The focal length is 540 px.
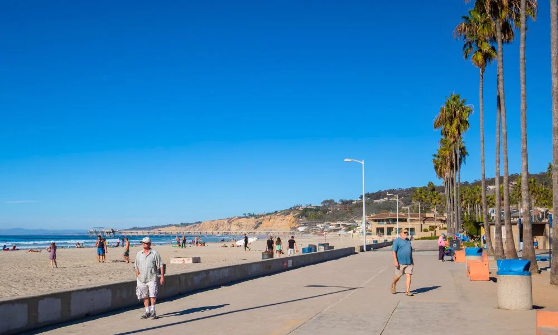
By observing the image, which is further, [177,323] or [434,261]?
[434,261]

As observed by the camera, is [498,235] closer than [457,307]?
No

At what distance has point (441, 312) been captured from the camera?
1126cm

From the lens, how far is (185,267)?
99.2ft

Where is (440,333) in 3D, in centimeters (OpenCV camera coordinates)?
(267, 274, 893)

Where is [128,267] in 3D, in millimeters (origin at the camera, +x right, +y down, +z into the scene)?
(-8726, 5791, 31266)

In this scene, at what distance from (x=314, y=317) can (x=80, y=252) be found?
57.9m

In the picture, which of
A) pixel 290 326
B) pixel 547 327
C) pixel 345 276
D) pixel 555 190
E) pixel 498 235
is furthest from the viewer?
pixel 498 235

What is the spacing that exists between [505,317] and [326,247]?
3158 centimetres

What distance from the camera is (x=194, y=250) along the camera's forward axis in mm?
62469

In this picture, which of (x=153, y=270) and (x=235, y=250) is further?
(x=235, y=250)

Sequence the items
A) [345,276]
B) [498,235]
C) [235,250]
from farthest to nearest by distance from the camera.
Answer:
[235,250]
[498,235]
[345,276]

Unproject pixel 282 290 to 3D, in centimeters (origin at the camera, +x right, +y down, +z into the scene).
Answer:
(9, 360, 1580)

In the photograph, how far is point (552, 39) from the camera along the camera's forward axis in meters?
17.5

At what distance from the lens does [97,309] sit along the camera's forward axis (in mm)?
11133

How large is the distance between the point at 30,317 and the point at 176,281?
17.3 feet

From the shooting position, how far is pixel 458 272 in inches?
873

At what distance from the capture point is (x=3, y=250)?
7200cm

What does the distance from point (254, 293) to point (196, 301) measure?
6.65 ft

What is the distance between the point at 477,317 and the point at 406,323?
165 centimetres

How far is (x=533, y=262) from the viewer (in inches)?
811

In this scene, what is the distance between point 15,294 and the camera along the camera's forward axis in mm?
17188

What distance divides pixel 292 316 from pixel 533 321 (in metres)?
4.51
